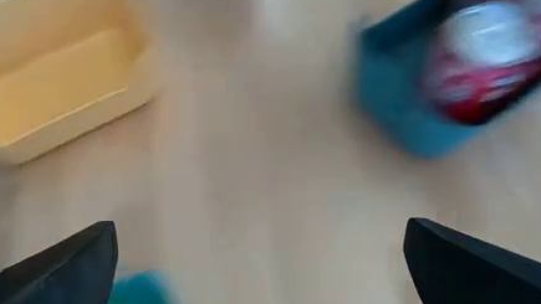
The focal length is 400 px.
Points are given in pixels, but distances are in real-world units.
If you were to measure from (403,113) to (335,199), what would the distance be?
0.093 metres

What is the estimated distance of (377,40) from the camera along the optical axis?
431 millimetres

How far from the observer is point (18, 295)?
6.0 cm

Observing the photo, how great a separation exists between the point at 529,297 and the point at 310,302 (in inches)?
10.83

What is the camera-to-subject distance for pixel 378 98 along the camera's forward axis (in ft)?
1.221

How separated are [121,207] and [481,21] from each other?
0.324 metres

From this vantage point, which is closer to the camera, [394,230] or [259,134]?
[394,230]

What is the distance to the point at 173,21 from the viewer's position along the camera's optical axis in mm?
468

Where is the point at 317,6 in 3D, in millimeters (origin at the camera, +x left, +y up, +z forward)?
(-52, 165, 481)

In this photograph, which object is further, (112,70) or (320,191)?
(112,70)

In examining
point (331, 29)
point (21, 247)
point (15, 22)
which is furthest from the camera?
point (331, 29)

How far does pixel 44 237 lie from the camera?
34.6 cm

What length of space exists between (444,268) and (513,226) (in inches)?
12.68

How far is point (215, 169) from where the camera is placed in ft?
1.258

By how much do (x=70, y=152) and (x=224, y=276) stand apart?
199mm

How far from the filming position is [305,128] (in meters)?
0.407

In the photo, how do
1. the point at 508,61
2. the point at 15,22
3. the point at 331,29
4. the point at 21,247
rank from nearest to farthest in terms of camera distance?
the point at 508,61 → the point at 21,247 → the point at 15,22 → the point at 331,29

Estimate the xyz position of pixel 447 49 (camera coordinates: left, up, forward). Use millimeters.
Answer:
(-124, 72, 306)

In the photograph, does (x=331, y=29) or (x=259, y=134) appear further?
(x=331, y=29)

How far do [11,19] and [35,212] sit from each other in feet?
0.645

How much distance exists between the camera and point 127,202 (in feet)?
1.197

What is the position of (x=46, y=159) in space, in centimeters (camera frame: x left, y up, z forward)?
(22.4, -0.7, 38.3)

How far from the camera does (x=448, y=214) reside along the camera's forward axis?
371 mm
